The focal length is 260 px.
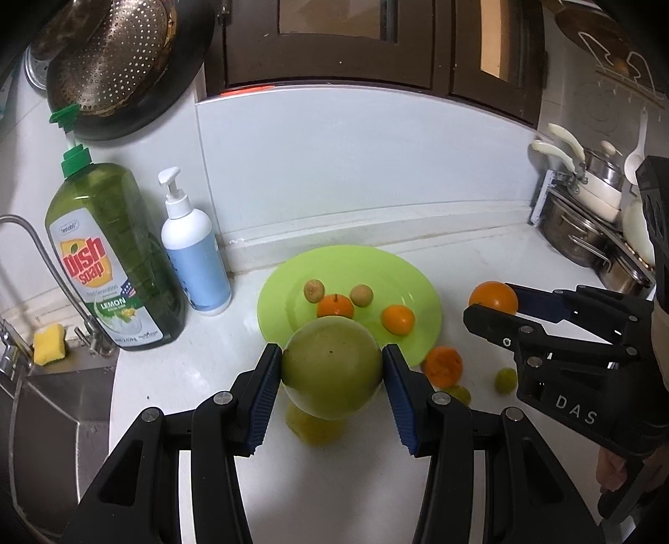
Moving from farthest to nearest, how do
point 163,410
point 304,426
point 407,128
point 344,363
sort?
point 407,128 > point 163,410 > point 304,426 > point 344,363

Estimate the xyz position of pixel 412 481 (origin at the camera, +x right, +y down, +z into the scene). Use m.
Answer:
(0.070, 0.171, 0.167)

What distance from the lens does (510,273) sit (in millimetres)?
374

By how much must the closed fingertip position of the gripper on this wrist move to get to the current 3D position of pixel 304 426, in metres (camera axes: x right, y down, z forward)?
(-0.020, 0.073, 0.042)

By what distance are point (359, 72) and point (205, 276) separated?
0.36 m

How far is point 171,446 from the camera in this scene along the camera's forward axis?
59 mm

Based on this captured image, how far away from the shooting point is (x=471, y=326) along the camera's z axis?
0.455 feet

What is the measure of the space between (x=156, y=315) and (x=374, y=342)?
0.818 ft

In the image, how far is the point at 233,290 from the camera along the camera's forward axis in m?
0.34

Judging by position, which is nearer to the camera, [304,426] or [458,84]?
[304,426]

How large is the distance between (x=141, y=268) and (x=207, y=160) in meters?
0.15

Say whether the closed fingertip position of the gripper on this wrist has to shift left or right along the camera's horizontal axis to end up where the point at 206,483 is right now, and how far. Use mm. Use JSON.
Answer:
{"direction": "left", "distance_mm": 29}

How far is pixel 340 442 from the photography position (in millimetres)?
199

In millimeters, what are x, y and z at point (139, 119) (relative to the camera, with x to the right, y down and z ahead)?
(-212, -182, 179)

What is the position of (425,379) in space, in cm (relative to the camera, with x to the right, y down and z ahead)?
(3.5, 3.5, 8.6)

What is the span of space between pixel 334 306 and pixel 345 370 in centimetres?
17.5

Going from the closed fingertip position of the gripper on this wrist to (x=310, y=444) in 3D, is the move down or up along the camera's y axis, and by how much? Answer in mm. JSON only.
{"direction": "down", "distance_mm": 92}

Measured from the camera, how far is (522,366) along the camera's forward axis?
0.08m

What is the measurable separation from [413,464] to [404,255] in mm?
308

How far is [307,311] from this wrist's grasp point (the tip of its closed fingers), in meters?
0.18

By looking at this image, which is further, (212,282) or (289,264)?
(289,264)

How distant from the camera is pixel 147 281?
0.22 m

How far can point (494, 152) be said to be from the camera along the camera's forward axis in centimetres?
37.8

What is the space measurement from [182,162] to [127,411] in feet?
0.98

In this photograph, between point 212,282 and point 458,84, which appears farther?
point 458,84

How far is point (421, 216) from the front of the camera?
41.2 centimetres

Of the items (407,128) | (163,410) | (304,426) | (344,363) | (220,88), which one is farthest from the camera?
(407,128)
